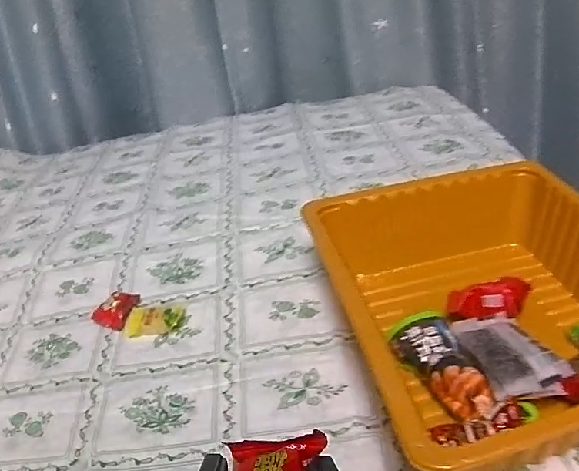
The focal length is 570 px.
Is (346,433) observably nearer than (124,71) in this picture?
Yes

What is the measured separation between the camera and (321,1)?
0.92 m

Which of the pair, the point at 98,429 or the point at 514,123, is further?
the point at 514,123

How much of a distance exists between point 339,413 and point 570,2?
0.90 meters

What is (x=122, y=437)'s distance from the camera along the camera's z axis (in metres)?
0.36

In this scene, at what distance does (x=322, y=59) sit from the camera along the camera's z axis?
96.9 centimetres

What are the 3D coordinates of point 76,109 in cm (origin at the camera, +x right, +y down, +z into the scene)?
(-37.0, -23.4, 96.1)

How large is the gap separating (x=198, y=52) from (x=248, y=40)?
0.08 m

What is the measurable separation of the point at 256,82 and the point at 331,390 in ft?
2.24

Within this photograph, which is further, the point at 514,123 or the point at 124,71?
the point at 514,123

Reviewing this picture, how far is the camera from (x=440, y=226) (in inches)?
18.72

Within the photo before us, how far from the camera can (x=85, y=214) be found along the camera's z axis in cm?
67.4

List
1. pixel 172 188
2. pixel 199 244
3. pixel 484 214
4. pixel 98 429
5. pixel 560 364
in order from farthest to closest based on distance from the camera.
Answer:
pixel 172 188
pixel 199 244
pixel 484 214
pixel 98 429
pixel 560 364

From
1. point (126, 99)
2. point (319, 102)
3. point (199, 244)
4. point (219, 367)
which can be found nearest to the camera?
point (219, 367)

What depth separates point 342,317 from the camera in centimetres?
43.5

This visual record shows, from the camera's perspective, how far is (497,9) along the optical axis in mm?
950

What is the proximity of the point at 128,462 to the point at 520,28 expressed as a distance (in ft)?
3.22

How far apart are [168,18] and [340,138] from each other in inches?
13.67

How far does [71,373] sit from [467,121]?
23.46 inches

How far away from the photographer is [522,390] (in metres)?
0.30

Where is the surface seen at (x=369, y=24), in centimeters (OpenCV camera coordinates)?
(13.2, -35.1, 90.4)

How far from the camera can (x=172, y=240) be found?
57.3cm

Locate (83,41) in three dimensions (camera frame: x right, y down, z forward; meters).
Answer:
(-0.347, -0.347, 0.919)
